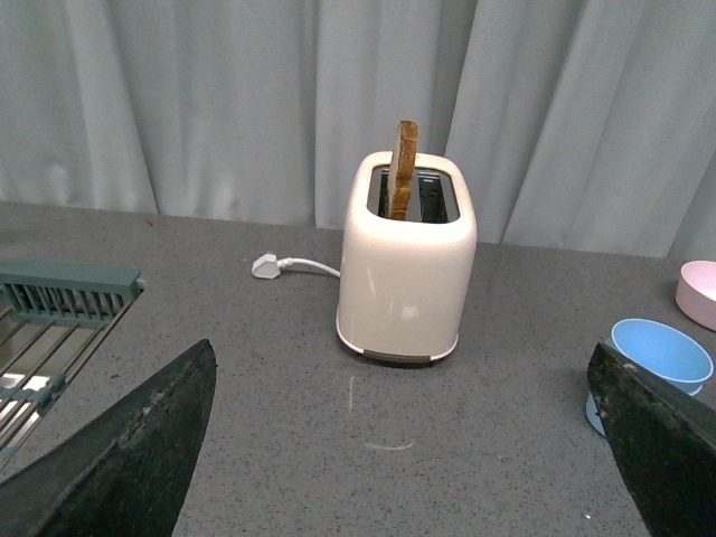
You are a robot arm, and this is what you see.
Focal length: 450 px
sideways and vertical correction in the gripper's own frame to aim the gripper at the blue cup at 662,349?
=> 28.0 cm right, 20.4 cm down
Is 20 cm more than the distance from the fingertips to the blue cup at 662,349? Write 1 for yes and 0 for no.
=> 0
